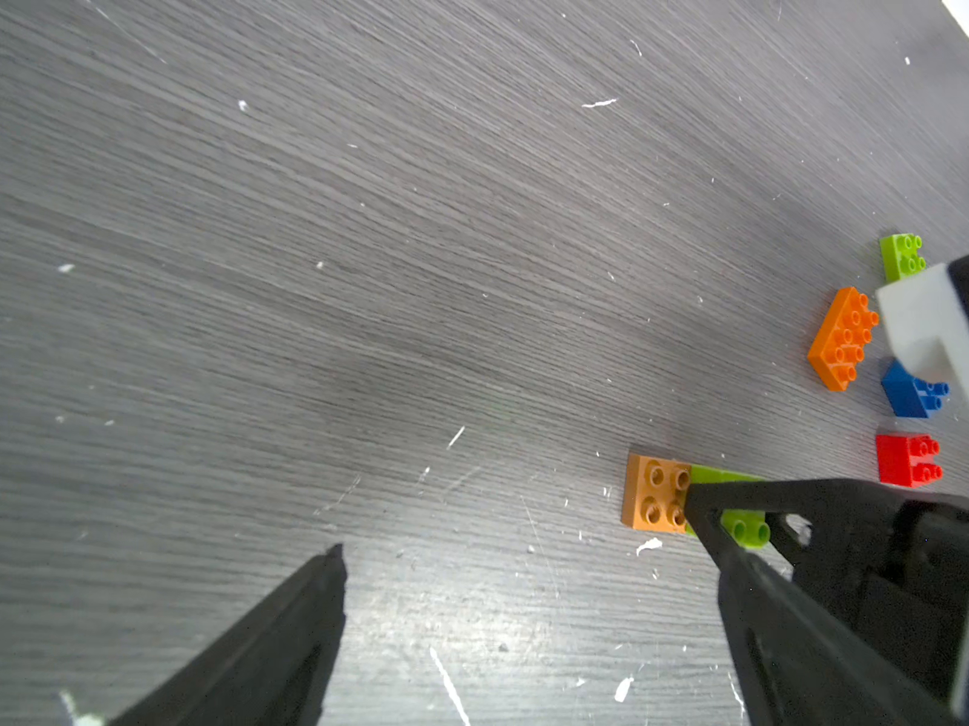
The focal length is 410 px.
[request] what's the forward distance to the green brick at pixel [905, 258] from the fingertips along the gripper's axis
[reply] 9.6 in.
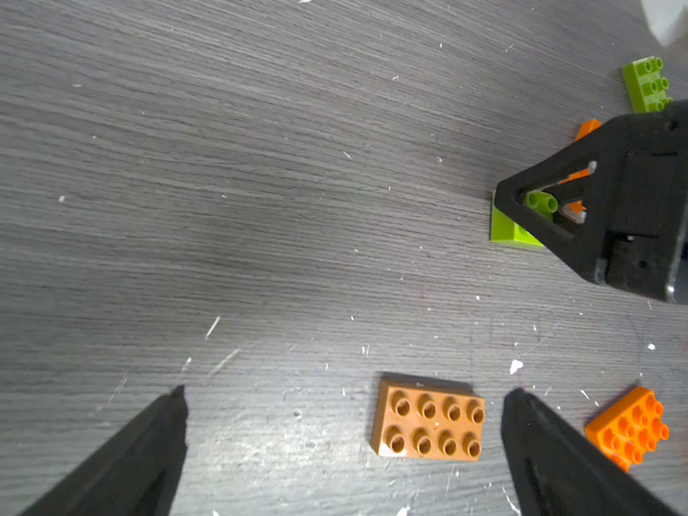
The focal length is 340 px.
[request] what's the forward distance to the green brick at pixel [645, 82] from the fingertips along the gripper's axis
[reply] 9.4 in.
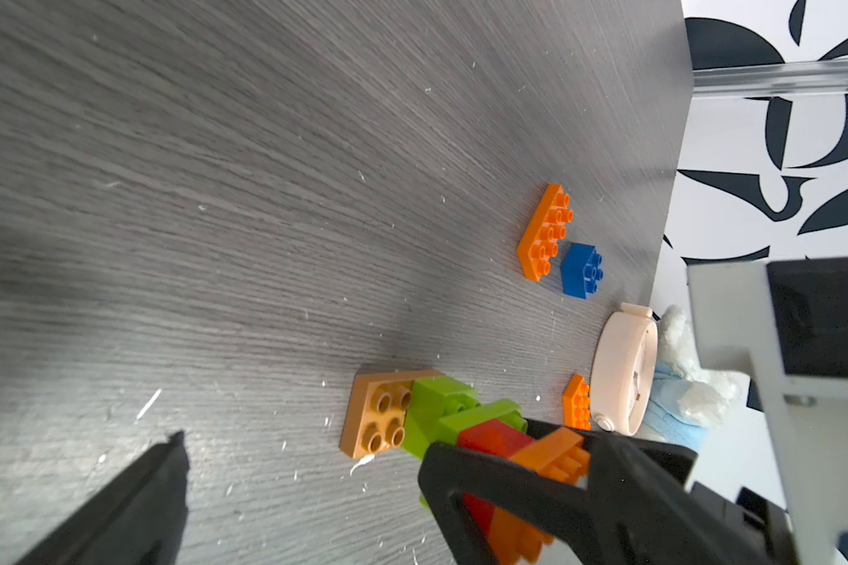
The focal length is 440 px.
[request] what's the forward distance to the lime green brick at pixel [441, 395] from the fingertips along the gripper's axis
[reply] 3.4 in.
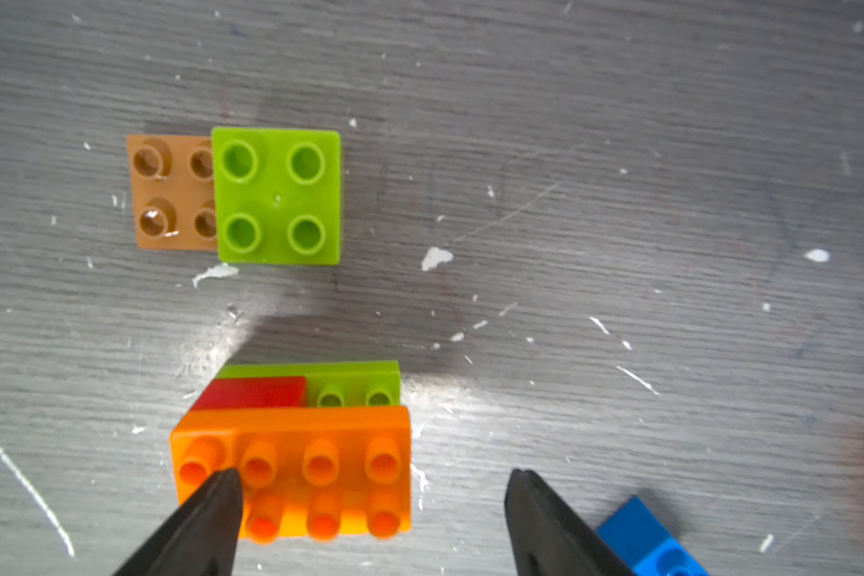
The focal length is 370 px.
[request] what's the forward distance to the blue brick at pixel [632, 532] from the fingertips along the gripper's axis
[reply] 0.9 in.
